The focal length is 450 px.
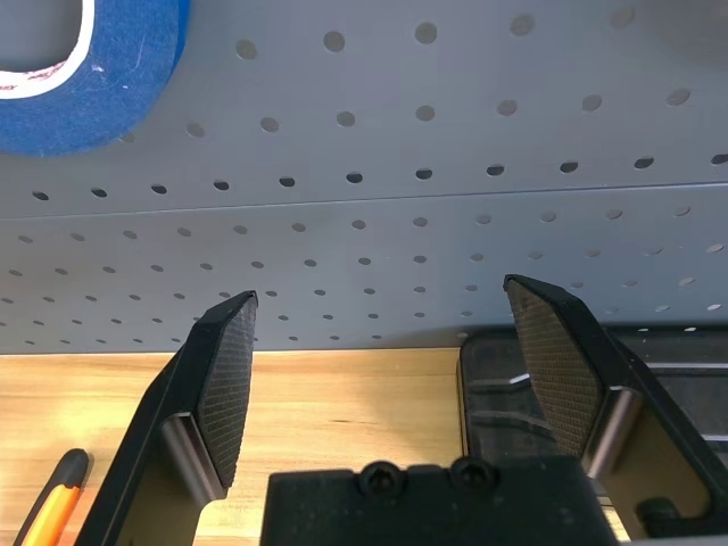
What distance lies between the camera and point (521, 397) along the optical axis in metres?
0.261

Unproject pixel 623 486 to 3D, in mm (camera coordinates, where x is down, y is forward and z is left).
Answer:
(39, 81, -49)

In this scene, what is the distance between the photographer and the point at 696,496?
6.4 cm

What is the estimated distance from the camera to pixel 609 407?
79mm

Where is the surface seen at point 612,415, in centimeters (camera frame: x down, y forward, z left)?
(2.6, 8.0, -4.6)

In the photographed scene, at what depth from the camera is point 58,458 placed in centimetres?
27.8

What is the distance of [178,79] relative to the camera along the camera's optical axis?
174mm

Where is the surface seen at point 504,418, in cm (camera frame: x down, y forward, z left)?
(8.3, 25.6, -8.4)

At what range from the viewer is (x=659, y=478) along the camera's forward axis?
7.1 centimetres

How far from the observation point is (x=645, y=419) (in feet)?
0.246

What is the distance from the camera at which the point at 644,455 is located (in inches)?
2.95

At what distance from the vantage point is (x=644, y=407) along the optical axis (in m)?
0.075
